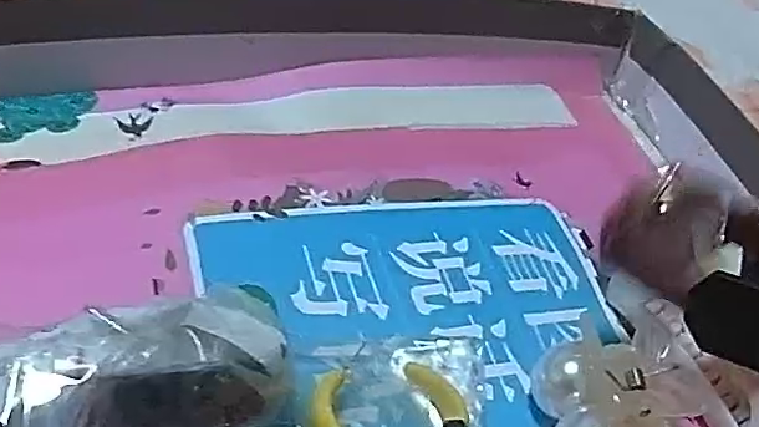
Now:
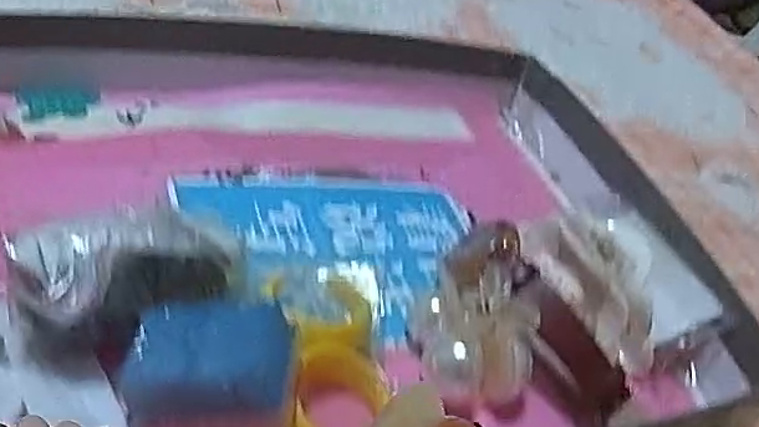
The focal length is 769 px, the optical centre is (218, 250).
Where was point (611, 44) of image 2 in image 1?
out of view
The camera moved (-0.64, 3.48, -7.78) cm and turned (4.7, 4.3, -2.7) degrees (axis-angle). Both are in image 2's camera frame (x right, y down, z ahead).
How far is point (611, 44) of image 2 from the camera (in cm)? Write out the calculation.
Same point in image 1: out of view, so can't triangulate
Depth ≈ 52.8 cm
